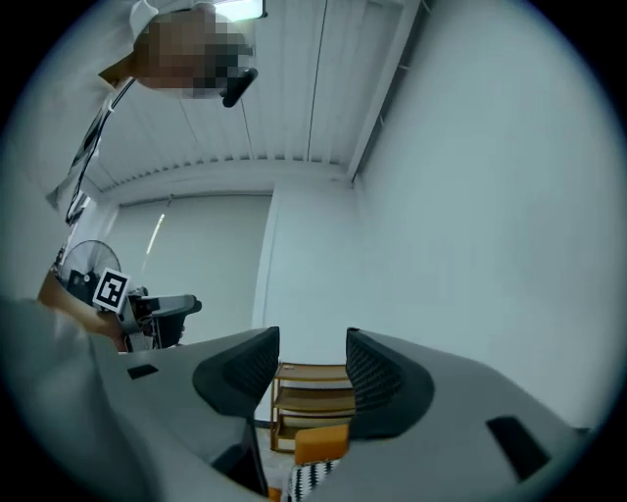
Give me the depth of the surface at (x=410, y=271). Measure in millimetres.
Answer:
Approximately 845 mm.
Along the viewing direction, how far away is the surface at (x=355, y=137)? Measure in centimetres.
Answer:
142.3 cm from the camera.
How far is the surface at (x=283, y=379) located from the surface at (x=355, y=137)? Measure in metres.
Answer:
Around 2.349 m.
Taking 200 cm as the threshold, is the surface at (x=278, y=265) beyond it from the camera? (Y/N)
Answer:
N
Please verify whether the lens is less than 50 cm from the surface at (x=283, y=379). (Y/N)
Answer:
N
